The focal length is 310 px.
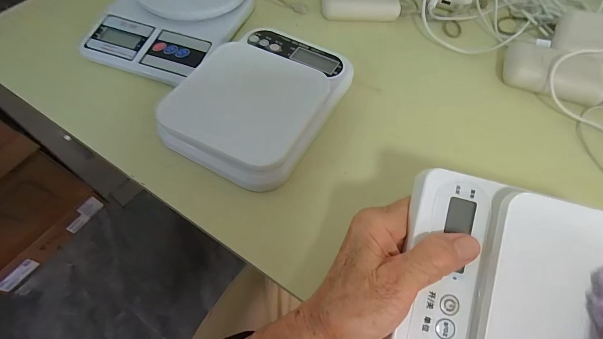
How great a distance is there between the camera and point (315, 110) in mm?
306

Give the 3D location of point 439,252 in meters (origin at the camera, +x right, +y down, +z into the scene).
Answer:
(0.081, 0.049, 0.184)

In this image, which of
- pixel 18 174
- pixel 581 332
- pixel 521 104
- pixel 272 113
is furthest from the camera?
pixel 18 174

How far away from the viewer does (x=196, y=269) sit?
37.83 inches

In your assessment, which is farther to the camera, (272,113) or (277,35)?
(277,35)

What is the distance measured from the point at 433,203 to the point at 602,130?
280mm

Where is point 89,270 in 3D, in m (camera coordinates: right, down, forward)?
(-0.683, 0.325, 1.008)

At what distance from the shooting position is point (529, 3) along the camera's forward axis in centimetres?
44.8

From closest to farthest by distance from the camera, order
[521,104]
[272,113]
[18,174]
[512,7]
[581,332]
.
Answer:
[581,332] < [272,113] < [521,104] < [512,7] < [18,174]

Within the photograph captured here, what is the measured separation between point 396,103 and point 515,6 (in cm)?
27.6

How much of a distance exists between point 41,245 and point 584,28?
1.400m

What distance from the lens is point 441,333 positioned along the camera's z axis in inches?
7.76

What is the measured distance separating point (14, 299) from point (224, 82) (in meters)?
1.192

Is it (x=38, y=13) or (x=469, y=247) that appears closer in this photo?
(x=469, y=247)

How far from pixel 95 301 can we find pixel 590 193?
117.8 cm

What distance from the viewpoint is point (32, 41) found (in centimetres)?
46.5

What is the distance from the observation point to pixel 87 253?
40.43 inches

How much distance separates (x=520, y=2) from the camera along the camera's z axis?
44.9 cm

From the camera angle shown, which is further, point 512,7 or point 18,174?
point 18,174

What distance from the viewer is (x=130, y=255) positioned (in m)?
1.046

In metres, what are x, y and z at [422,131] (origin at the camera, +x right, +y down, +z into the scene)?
(0.130, -0.040, 0.336)

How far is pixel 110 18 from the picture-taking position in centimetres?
39.2

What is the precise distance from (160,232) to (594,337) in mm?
1100
